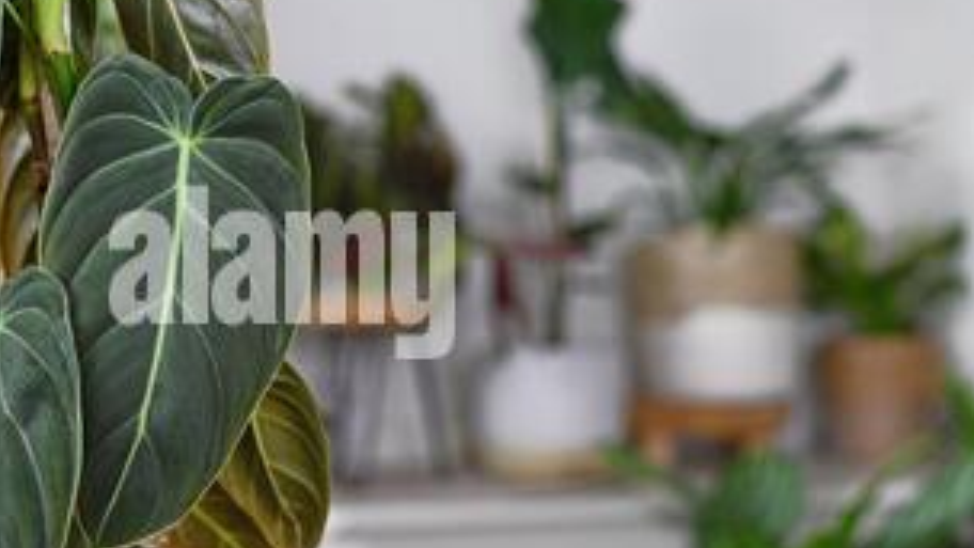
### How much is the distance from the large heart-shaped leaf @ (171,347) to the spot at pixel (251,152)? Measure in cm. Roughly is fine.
7

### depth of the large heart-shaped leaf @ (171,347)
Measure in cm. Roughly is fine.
72

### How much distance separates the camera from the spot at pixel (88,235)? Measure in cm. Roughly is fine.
74

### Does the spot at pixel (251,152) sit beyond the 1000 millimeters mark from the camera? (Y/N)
N

